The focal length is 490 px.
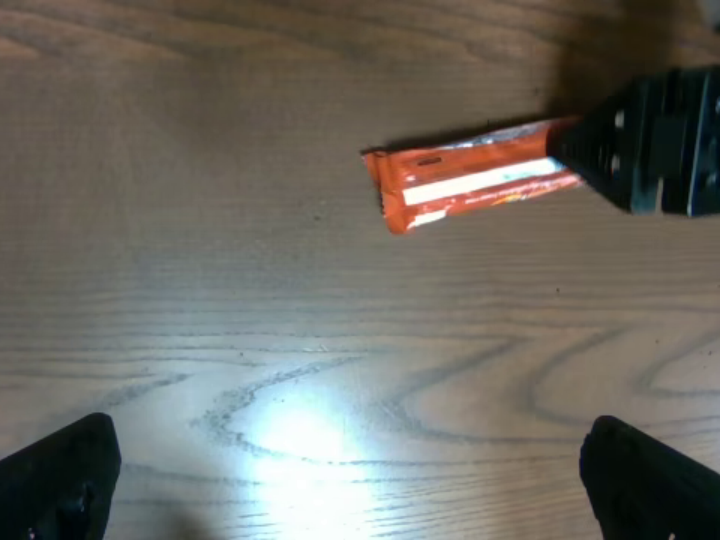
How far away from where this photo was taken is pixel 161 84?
0.870ft

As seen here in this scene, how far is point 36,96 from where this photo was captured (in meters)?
0.25

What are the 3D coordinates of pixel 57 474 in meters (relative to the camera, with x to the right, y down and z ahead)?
(-0.050, 0.034, 0.079)

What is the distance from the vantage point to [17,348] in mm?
262

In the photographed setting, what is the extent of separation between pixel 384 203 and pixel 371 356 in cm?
9.7

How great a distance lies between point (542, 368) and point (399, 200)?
0.519ft

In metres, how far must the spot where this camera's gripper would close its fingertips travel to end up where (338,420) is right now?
0.23

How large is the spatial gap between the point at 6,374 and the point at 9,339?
0.064ft

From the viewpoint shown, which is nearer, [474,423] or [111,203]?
[111,203]

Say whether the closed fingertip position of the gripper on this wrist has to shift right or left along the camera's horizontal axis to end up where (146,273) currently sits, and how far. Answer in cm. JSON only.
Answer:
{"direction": "left", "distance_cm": 11.8}

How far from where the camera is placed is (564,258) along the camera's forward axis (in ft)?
1.11

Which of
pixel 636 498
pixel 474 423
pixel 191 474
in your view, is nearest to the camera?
pixel 636 498

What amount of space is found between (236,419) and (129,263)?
0.369 feet

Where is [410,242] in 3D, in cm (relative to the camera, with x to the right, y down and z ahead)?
(3.2, -1.8, 31.1)

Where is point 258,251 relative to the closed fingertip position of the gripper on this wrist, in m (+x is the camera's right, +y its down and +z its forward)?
(-0.057, -0.045, 0.193)

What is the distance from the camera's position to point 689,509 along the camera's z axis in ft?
0.22

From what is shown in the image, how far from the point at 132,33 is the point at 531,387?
333 mm

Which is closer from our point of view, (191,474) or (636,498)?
(636,498)

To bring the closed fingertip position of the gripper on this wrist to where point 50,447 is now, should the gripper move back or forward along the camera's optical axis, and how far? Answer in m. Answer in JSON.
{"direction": "back", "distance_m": 0.017}

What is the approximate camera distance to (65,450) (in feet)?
0.27

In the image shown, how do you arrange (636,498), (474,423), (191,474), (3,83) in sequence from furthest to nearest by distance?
1. (474,423)
2. (191,474)
3. (3,83)
4. (636,498)

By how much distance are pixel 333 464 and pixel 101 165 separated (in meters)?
0.23

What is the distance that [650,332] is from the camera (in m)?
0.36

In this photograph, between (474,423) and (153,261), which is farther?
(474,423)

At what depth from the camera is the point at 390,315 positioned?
313mm

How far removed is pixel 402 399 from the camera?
32.1 cm

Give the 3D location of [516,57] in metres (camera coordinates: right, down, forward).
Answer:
(0.100, -0.136, 0.314)
